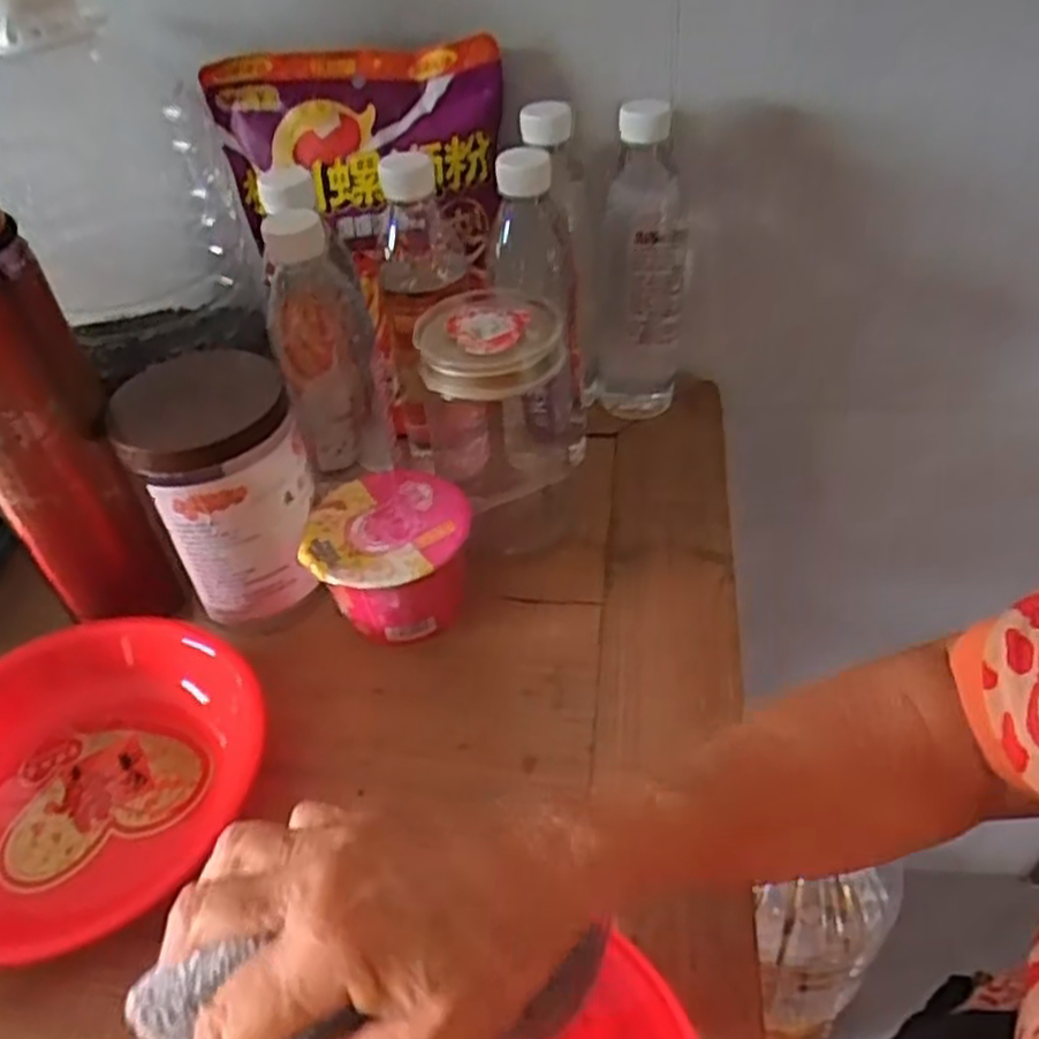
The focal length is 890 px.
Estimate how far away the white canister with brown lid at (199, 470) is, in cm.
53.7
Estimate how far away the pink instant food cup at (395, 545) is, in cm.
54.9
